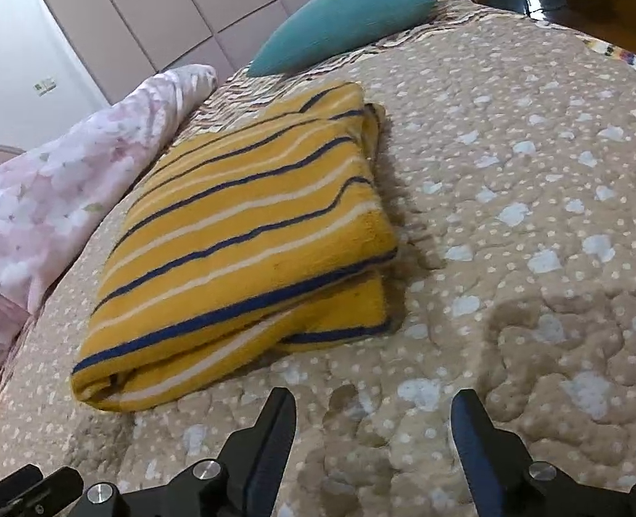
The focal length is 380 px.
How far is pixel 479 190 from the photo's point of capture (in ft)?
0.62

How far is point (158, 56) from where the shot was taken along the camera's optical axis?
192.3cm

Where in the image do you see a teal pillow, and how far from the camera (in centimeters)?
(345, 18), 63.8 centimeters

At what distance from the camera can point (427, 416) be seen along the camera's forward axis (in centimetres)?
11.7

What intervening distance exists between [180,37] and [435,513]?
2.41 meters

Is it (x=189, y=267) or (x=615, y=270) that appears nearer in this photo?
(x=615, y=270)

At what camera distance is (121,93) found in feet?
6.74

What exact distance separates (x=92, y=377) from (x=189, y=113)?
1129 millimetres

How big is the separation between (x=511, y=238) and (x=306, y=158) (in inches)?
4.21

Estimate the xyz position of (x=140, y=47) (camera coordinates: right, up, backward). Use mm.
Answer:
(-1113, 1290, -1869)

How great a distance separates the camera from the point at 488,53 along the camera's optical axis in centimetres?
33.9

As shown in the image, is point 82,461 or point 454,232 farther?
point 82,461

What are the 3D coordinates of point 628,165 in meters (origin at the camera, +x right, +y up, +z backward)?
(0.157, 0.054, -0.143)

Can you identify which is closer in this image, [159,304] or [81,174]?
[159,304]

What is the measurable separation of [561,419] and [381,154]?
0.22 meters

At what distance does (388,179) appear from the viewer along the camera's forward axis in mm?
238

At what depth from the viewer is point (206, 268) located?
170mm

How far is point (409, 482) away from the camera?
4.08 inches
